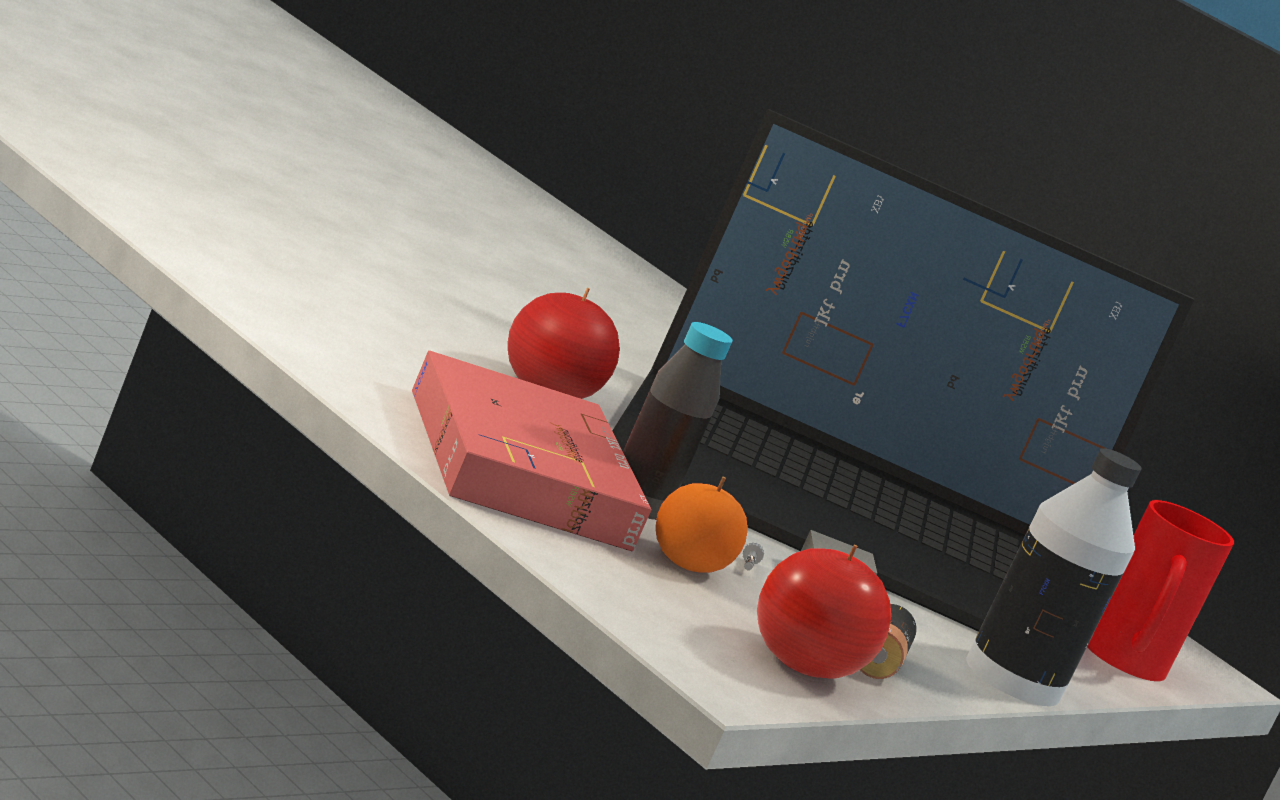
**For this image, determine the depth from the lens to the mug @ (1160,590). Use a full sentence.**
The camera is separated from the mug @ (1160,590) by 2.17m.

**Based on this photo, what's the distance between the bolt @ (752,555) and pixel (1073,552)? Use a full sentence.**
The 3D distance between the bolt @ (752,555) and pixel (1073,552) comes to 0.21m.

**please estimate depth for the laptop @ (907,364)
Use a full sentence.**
Along the camera's viewing axis, the laptop @ (907,364) is 2.36m out.

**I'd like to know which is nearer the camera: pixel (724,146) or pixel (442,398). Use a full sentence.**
Between pixel (724,146) and pixel (442,398), the one more in the foreground is pixel (442,398).

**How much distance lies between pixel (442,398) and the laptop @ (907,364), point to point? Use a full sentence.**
The segment joining pixel (442,398) and the laptop @ (907,364) has a length of 0.46m.

